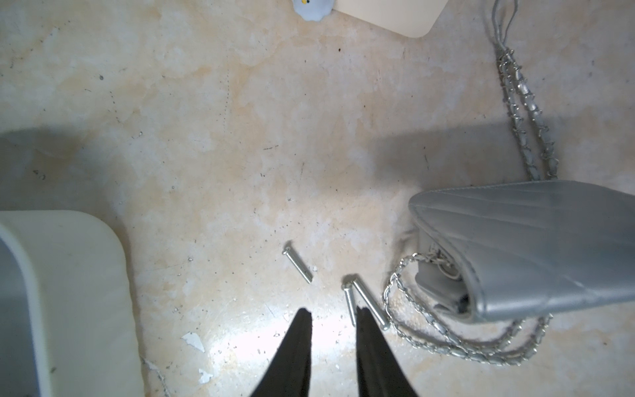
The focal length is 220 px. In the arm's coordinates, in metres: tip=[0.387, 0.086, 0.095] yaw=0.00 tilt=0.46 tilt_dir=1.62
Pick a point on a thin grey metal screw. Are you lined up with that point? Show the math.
Thin grey metal screw: pixel (289, 251)
Where the gripper would land: (325, 263)
Gap right in the picture: about -0.028 m
Gap up in the picture: about 0.009 m
Picture right, in the arm's axes = (cos(yaw), sin(yaw)) = (cos(0.00), sin(0.00)) = (1.000, 0.000)
Picture up, in the arm's axes = (-sin(yaw), cos(yaw)) = (0.000, 1.000)
Move = gap right * picture right + gap up * picture up = -0.028 * (1.000, 0.000) + 0.009 * (0.000, 1.000) = (-0.028, 0.009) m
Target = tip + move = (0.387, 0.086) + (-0.028, 0.009) = (0.359, 0.095) m
Length of the move = sqrt((-0.028)^2 + 0.009^2) = 0.029 m
Lined up (within 0.02 m)? 0.029 >= 0.02, so no
